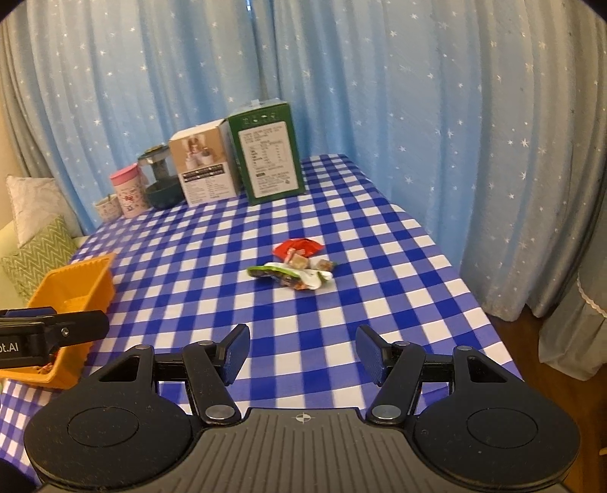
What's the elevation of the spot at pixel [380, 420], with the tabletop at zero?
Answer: 19.6 centimeters
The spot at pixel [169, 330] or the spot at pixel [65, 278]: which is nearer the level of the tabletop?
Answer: The spot at pixel [169, 330]
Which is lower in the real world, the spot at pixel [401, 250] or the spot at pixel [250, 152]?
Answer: The spot at pixel [401, 250]
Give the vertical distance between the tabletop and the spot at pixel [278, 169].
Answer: 6.7 centimeters
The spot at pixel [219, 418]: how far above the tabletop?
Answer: 20.2 centimeters
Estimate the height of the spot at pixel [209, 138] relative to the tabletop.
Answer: 15.2 centimeters
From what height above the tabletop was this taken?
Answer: 25.9 centimeters
